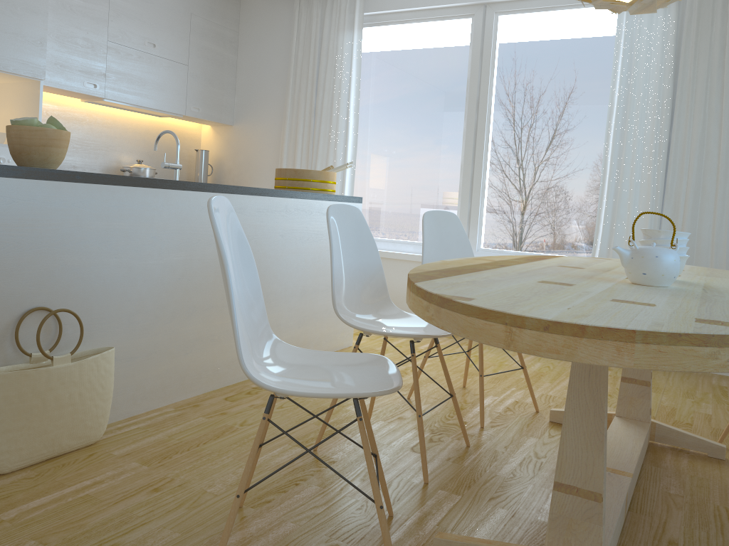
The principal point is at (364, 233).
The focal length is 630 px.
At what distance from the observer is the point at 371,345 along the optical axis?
408 cm

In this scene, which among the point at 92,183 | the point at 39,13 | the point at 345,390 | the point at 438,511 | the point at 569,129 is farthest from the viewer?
the point at 569,129

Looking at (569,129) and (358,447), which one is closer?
(358,447)

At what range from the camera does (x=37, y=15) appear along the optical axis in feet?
12.8

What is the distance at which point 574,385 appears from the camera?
150 cm

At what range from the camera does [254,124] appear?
570 centimetres

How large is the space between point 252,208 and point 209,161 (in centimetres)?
311

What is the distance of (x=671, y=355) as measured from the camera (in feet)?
3.42

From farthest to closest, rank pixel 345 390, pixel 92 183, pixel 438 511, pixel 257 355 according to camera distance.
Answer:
pixel 92 183
pixel 438 511
pixel 257 355
pixel 345 390

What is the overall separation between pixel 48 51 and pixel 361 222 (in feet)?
9.51

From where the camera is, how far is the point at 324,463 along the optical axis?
1.49 meters

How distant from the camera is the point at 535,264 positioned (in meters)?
2.32

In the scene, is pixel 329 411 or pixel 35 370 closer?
pixel 35 370

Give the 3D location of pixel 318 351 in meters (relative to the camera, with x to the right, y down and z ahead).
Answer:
(-0.13, 0.34, 1.81)

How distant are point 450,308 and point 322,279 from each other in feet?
8.00

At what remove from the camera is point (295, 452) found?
225cm

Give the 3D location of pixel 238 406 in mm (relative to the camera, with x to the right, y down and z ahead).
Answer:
(-541, 745, 2711)

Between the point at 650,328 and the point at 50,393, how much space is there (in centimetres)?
180

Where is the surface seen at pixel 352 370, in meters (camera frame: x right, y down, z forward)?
(-0.03, 0.37, 1.70)

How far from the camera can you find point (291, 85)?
5.43 meters

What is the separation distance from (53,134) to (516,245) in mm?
3319

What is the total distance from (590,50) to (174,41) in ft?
10.6
